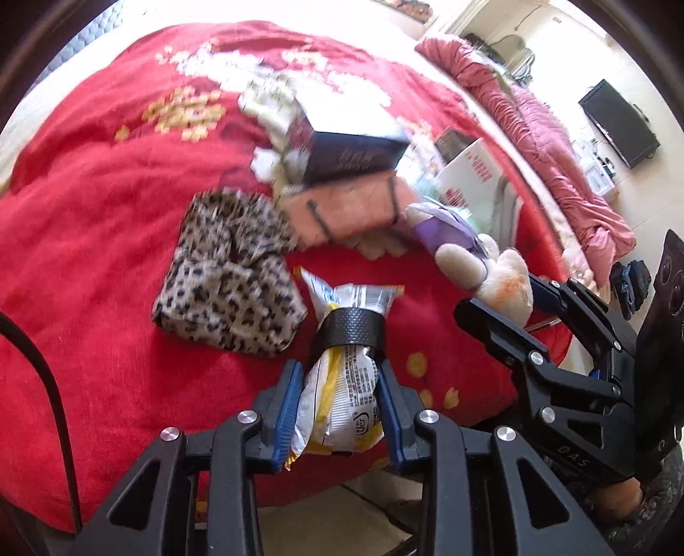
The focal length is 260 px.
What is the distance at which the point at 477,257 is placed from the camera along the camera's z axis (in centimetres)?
12.3

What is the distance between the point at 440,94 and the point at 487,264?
0.597m

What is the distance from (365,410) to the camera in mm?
98

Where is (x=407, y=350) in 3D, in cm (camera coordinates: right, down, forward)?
(4.6, 3.5, 17.2)

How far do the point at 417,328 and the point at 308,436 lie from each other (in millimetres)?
117

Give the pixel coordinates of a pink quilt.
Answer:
(556, 141)

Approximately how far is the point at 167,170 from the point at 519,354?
0.245 m

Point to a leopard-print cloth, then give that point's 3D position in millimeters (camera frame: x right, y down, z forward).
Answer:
(231, 274), at (-56, -13, 128)

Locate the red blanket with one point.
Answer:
(107,214)

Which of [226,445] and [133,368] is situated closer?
[226,445]

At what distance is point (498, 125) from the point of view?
0.653 metres

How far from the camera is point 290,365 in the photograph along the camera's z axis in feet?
0.360

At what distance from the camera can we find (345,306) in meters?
0.118

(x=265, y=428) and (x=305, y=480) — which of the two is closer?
(x=265, y=428)

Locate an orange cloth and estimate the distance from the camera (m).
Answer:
[351, 210], 0.168 m

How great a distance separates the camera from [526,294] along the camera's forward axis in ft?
0.362

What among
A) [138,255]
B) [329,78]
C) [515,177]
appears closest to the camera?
[138,255]

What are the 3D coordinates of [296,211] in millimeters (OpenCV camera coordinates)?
(-29, -58, 167)

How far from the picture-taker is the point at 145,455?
5.1 cm

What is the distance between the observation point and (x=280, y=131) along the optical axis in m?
0.212

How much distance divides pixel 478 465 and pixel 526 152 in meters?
0.956
